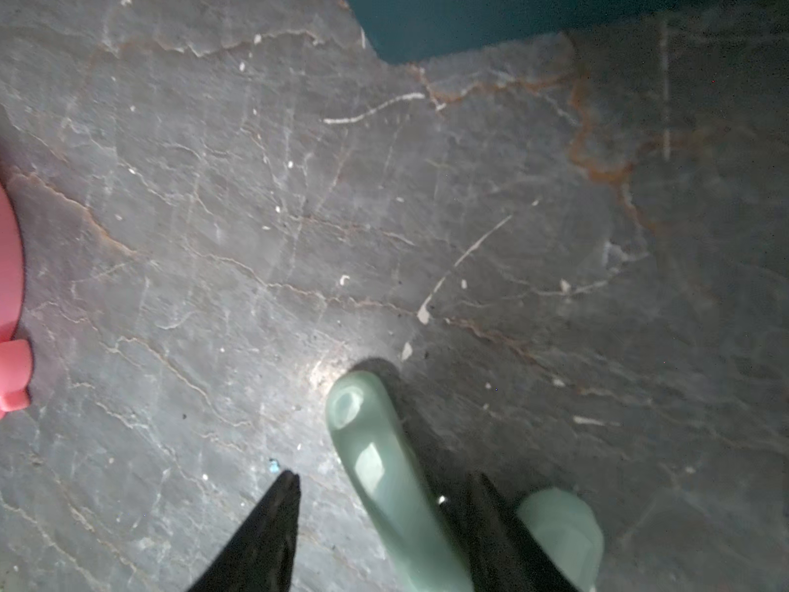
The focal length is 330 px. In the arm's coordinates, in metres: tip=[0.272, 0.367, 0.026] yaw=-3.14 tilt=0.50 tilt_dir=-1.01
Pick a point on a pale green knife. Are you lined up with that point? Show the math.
Pale green knife: at (365, 436)
Where the gripper would land: (391, 477)
Gap right in the image ~ -0.009 m
Gap up in the image ~ 0.010 m
Image right, in the arm's axes = (cos(yaw), sin(yaw)) = (cos(-3.14), sin(-3.14)) = (-1.000, -0.002)
Image up, in the arm's axes = (-sin(yaw), cos(yaw)) = (0.002, -1.000)
Move = gap right * image right + gap up * image up = -0.009 * (-1.000, -0.002) + 0.010 * (0.002, -1.000) = (0.009, -0.010) m
Target = tip + move = (0.272, 0.367) + (0.009, -0.010) = (0.281, 0.357) m
Distance to move = sqrt(0.009**2 + (-0.010)**2) = 0.013 m
Lined up (within 0.02 m)? 0.013 < 0.02, so yes
